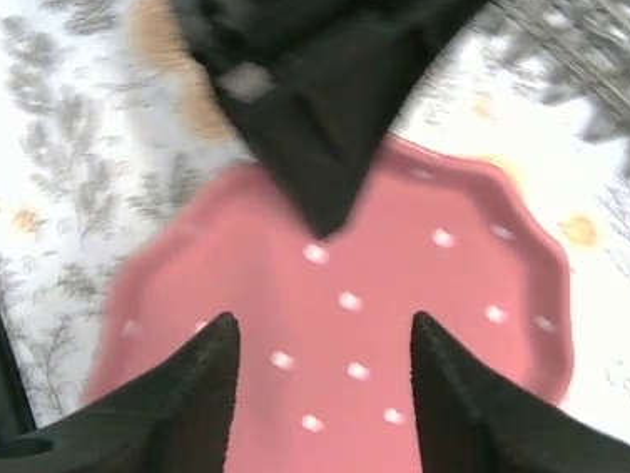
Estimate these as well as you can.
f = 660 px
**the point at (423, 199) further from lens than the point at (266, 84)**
yep

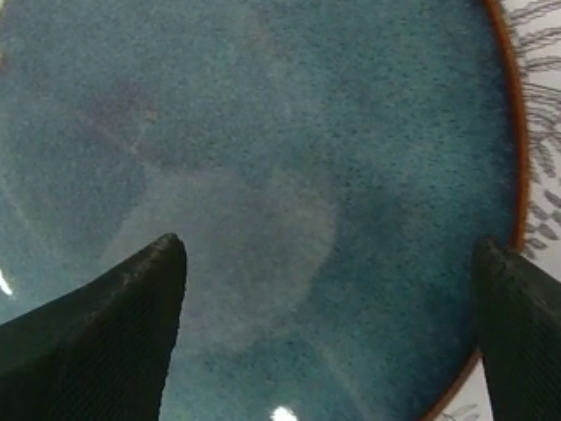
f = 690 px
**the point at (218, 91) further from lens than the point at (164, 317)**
yep

